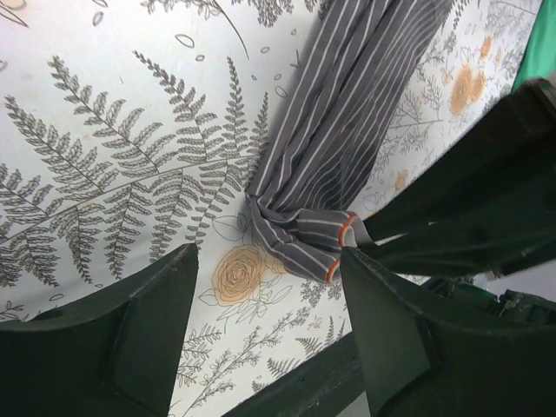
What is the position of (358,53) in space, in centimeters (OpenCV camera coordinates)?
(5.0, -9.1, 19.6)

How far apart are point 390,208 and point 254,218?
7.3 cm

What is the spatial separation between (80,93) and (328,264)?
0.124 metres

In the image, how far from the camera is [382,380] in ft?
0.308

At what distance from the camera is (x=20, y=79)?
0.110 meters

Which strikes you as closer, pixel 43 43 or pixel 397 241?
pixel 43 43

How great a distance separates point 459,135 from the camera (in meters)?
0.367

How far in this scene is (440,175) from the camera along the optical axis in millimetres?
165

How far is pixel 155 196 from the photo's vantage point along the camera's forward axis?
0.155 metres

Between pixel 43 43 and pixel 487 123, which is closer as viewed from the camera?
pixel 43 43

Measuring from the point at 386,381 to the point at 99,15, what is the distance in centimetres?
15.0

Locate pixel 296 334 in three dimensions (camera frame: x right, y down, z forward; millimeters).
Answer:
(20, 99, 273)

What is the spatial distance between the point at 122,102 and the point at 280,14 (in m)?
0.090

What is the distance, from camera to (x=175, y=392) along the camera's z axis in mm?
202

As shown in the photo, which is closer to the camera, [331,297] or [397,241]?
[397,241]

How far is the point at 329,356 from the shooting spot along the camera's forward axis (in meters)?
0.328

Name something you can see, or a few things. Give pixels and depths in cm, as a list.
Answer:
- desk [104,130]: 13.2 cm

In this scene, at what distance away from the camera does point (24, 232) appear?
12.4cm
